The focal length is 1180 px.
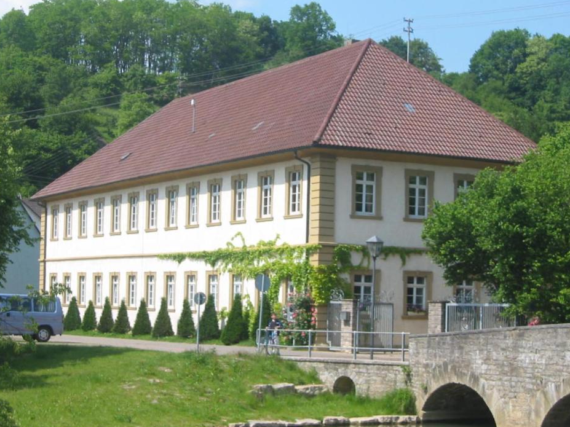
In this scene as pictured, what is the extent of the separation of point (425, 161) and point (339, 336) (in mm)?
6907

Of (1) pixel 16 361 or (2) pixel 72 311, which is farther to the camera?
(2) pixel 72 311

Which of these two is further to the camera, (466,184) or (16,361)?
(466,184)

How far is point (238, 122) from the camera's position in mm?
45708

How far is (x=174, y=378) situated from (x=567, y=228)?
10602mm

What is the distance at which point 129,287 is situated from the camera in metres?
50.4

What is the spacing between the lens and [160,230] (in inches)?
1885

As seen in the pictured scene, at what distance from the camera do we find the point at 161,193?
4788 centimetres

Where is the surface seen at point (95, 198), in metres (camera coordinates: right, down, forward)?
(-8.64, -0.67, 53.97)

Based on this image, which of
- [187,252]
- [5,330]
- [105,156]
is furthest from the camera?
[105,156]

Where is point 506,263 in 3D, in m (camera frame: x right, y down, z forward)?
(5.72, 1.29, 30.55)

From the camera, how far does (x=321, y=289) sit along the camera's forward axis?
3689 cm

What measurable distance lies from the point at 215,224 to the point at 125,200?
8.22m

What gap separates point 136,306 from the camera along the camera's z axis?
49.7m

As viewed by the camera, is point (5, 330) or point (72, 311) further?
point (72, 311)

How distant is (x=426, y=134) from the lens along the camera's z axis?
39539 millimetres

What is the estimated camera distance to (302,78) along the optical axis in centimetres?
4513

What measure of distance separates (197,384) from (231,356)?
2.52 meters

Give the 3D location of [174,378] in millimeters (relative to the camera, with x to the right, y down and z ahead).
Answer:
(-2754, 4116, 29493)

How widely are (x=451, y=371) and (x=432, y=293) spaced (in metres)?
10.7

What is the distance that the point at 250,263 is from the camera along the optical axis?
135 ft

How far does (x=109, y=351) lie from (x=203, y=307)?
10.7 metres

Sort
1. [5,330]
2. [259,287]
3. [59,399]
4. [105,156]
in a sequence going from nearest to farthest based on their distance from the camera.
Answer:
1. [59,399]
2. [259,287]
3. [5,330]
4. [105,156]
